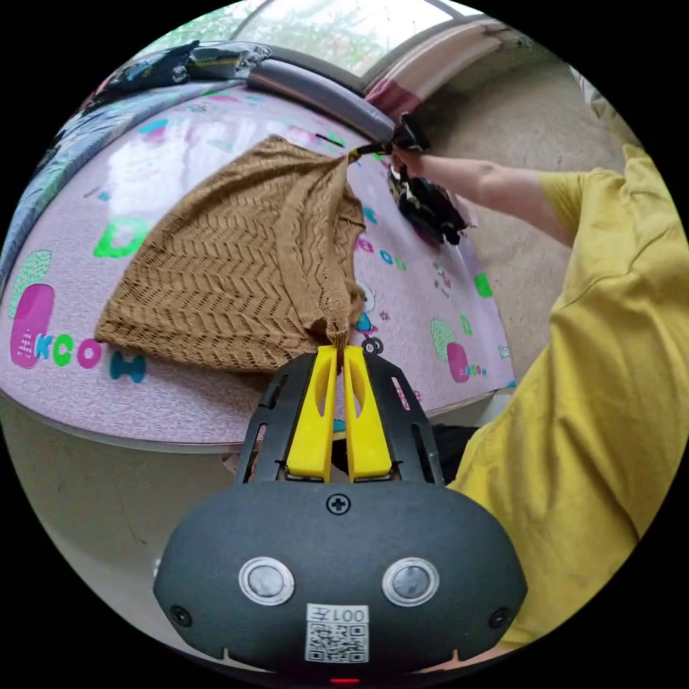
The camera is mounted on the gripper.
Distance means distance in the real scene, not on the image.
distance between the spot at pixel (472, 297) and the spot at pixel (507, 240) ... 34.1 centimetres
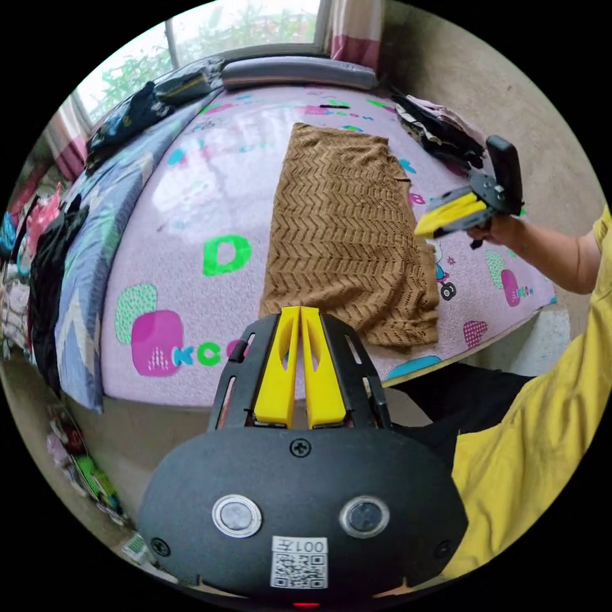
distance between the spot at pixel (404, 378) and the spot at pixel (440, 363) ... 8.9 centimetres
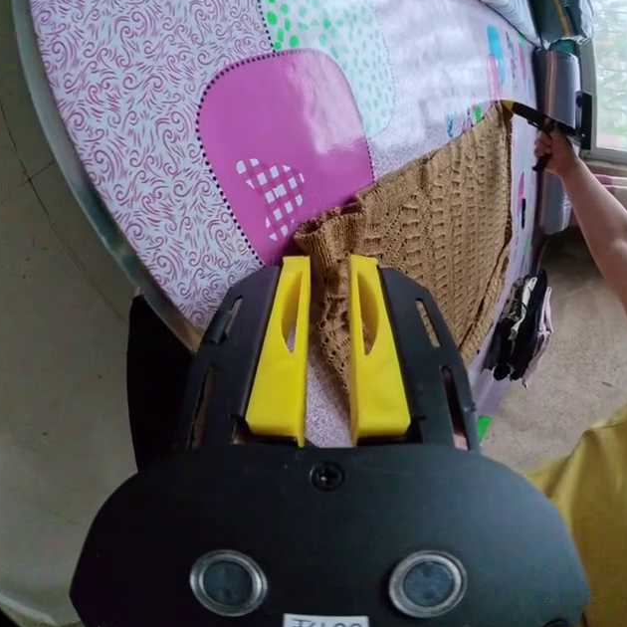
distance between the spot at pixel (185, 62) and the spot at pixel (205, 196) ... 7.5 centimetres
